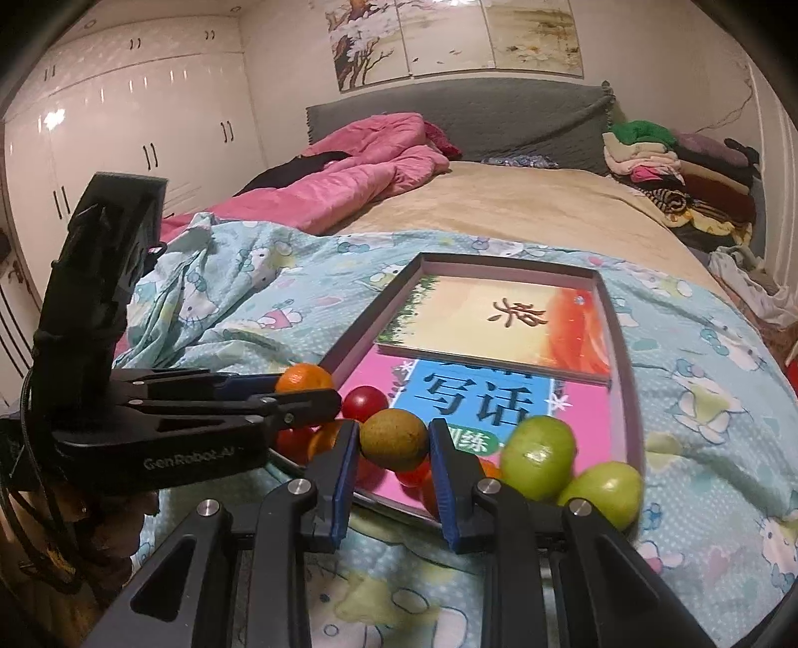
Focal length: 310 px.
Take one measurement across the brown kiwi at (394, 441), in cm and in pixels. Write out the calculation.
Actual span ≈ 2.5 cm
Opposite edges: (391, 408), (397, 473)
Span in the image = √((397 − 391)² + (473 − 408)²) = 65 px
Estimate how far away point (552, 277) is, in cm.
31.2
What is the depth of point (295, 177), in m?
1.189
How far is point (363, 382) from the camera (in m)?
0.248
